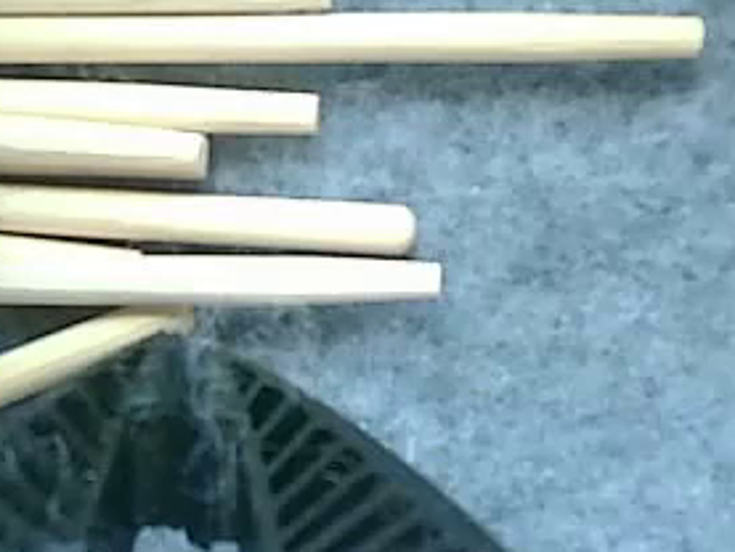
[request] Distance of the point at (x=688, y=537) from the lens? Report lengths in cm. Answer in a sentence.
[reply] In this image, the depth of the point at (x=688, y=537) is roughly 13.7 cm.
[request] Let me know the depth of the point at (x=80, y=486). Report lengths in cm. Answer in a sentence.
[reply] In this image, the depth of the point at (x=80, y=486) is roughly 10.1 cm.
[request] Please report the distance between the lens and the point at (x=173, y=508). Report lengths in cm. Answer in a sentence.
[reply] In camera coordinates, the point at (x=173, y=508) has a depth of 11.4 cm.
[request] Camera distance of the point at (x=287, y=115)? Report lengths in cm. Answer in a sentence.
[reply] Relative to the camera, the point at (x=287, y=115) sits at a depth of 13.6 cm.
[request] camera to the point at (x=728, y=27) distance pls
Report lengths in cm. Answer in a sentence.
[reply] The distance from the camera to the point at (x=728, y=27) comes out to 14.0 cm.
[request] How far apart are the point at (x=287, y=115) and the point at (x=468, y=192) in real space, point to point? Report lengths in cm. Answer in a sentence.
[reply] The segment joining the point at (x=287, y=115) and the point at (x=468, y=192) has a length of 2.3 cm.
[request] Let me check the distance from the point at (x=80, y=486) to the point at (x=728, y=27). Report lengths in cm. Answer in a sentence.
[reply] A straight line from the point at (x=80, y=486) to the point at (x=728, y=27) would be 8.9 cm long.
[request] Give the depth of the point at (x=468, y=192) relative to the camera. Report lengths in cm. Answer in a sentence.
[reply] The distance between the lens and the point at (x=468, y=192) is 13.9 cm.
